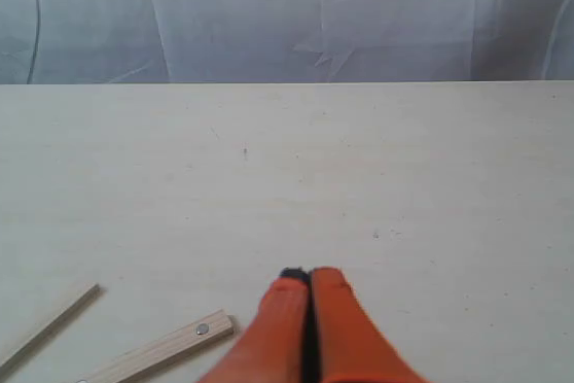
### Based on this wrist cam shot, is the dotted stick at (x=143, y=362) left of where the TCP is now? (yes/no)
Yes

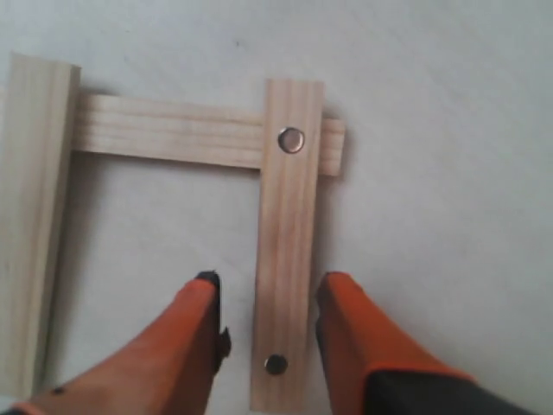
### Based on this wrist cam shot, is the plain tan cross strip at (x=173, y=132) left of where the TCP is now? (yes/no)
Yes

